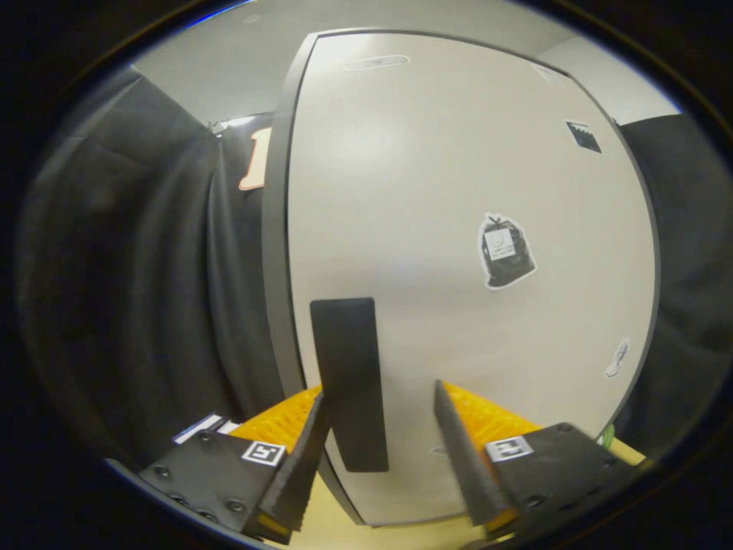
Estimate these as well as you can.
If you stretched a string from the surface at <193, 215> straight to the surface at <202, 386>, how long would it be?
[1] 16.5 cm [2] 63.5 cm [3] 32.4 cm
-> 2
How far off is the surface at <193, 215> from whoever took this picture?
[1] 36.6 cm [2] 67.4 cm
-> 2
Need depth of the surface at <178, 247> from the camera.
[1] 61.2 cm [2] 28.5 cm
-> 1
Nearer to camera: the surface at <402, 221>, or the surface at <184, 341>?
[1] the surface at <402, 221> [2] the surface at <184, 341>
-> 1
